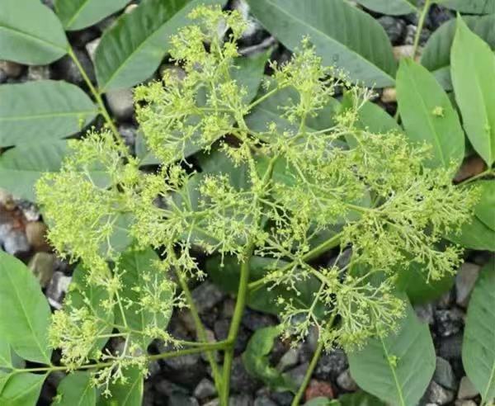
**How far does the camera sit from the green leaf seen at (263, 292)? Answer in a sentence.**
The depth of the green leaf seen at (263, 292) is 23 inches.

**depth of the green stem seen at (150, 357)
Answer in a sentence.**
The z-distance from the camera to the green stem seen at (150, 357) is 21 inches.

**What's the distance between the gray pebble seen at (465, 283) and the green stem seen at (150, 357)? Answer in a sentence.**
In the real scene, the gray pebble seen at (465, 283) and the green stem seen at (150, 357) are separated by 6 inches, point to point.

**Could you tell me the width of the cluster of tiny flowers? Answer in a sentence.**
Side to side, the width of the cluster of tiny flowers is about 7 inches.

